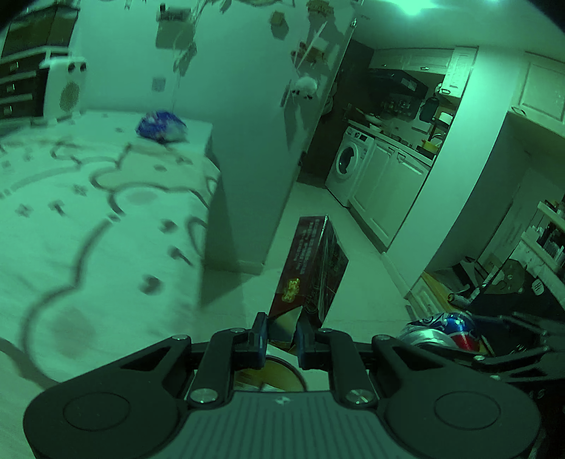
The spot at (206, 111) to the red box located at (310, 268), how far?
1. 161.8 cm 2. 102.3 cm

2

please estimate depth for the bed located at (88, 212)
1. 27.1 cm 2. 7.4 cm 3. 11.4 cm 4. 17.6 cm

1

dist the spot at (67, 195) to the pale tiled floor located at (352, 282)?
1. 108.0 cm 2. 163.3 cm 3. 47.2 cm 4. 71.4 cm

2

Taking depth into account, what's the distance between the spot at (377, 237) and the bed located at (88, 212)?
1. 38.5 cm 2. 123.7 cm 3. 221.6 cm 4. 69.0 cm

3

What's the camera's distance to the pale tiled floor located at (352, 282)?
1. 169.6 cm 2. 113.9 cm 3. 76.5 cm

1

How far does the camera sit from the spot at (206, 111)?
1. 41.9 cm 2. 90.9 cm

2

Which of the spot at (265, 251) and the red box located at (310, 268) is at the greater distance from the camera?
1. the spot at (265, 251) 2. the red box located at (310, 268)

1

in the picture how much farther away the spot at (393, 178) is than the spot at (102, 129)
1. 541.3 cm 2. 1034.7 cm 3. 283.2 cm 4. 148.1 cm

4

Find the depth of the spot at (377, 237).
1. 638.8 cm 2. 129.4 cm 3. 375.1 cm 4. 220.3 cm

4

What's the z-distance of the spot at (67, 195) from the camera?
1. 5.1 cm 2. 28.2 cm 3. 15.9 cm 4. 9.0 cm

2

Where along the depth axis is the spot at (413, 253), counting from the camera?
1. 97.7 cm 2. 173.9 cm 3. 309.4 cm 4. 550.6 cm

2

